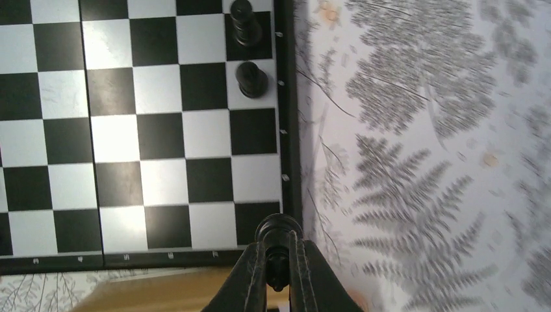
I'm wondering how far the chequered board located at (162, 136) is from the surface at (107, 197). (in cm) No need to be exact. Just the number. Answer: 6
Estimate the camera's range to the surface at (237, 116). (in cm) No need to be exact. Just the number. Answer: 19
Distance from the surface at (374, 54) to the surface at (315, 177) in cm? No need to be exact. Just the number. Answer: 10
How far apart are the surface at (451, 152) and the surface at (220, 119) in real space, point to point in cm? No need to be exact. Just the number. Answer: 17
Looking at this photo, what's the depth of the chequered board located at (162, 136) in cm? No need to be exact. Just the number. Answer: 19
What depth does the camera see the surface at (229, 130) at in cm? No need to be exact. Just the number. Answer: 19
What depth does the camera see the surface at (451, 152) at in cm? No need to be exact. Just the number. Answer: 20
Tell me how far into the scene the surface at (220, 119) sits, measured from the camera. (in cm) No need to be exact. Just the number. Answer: 19
